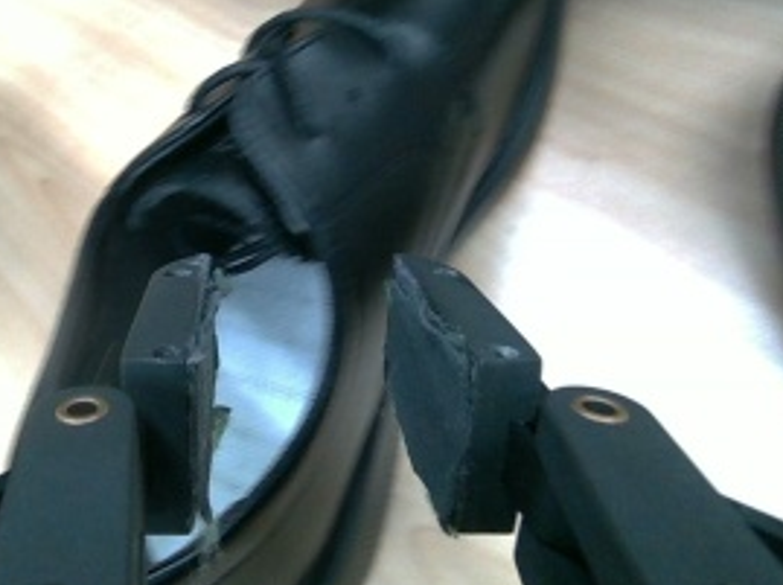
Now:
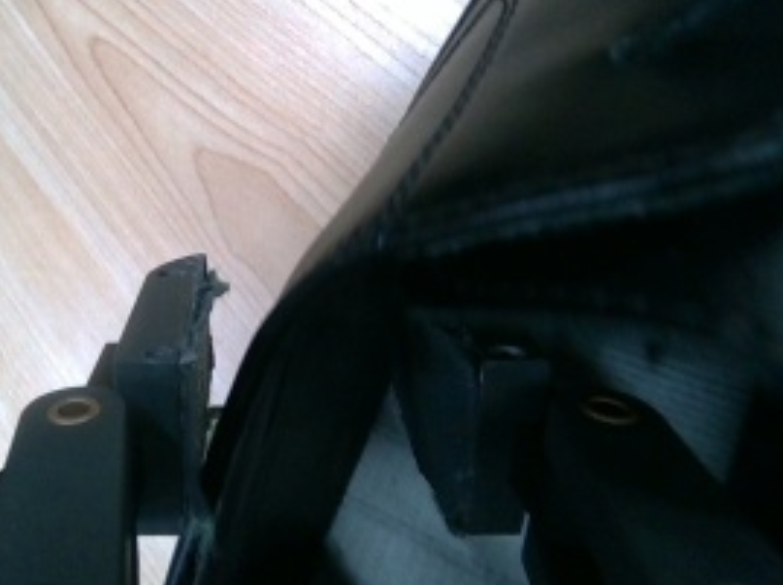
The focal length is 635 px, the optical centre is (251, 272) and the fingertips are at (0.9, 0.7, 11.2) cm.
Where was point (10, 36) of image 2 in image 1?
out of view
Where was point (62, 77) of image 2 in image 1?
[23, 204]
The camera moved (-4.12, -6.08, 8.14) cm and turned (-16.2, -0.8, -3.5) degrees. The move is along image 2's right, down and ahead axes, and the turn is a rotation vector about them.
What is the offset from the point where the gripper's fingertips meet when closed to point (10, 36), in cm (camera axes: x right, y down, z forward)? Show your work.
Same point in image 1: out of view, so can't triangulate
Depth ≈ 22.4 cm
Right of the camera = (x - centre x) × depth / focal length = (10 - 251) × 22.4 / 635 = -8.5 cm
Down from the camera = (y - centre y) × depth / focal length = (36 - 272) × 22.4 / 635 = -8.3 cm
From the fingertips = (right, down, depth) - fingertips = (-8.5, -8.3, 22.4) - (0.9, 0.7, 11.2) = (-9.4, -9.0, 11.2) cm
Between the fingers? no
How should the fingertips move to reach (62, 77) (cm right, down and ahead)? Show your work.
Same point in image 1: (23, 204)
Lens distortion: small
Without the rotation = (23, 204) rotated by (16.2, 0.8, 3.5) degrees = (26, -3)
Parallax in y = -3 - 77 = -80 px
Pixels from centre = -3 - 272 = -275 px
Depth = (focal length × move down - pixels from centre × move ahead) / parallax = (635 × (-6.08) - (-275) × 8.14) / (-80) = (-3860.8 - (-2238.5)) / (-80) = -1622.3 / (-80) = 20.3 cm
Right of the camera = (x - centre x) × depth / focal length = (62 - 251) × 20.3 / 635 = -6.0 cm
Down from the camera = (y - centre y) × depth / focal length = (77 - 272) × 20.3 / 635 = -6.2 cm
From the fingertips = (right, down, depth) - fingertips = (-6.0, -6.2, 20.3) - (0.9, 0.7, 11.2) = (-6.9, -6.9, 9.1) cm
Between the fingers? no
